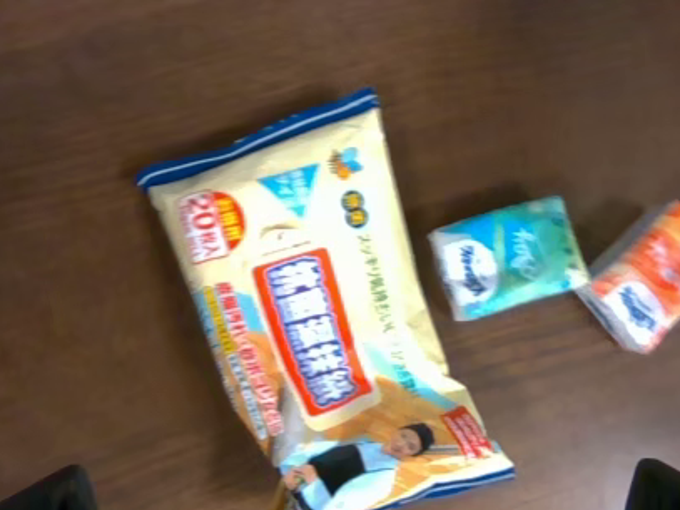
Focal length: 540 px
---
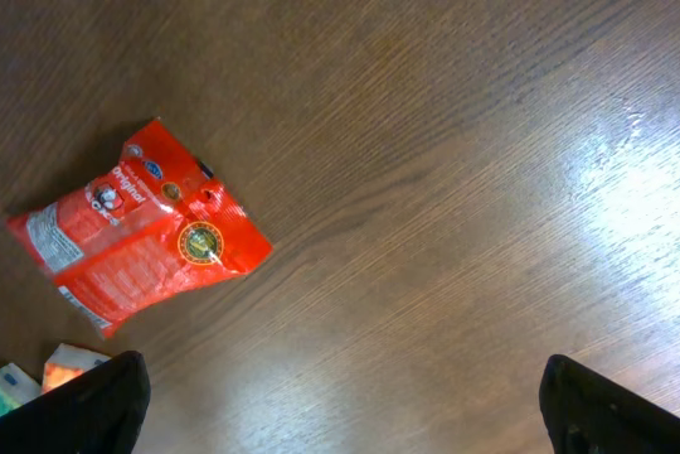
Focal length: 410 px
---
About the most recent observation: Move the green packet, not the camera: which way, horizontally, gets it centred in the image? right
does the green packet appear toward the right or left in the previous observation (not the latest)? right
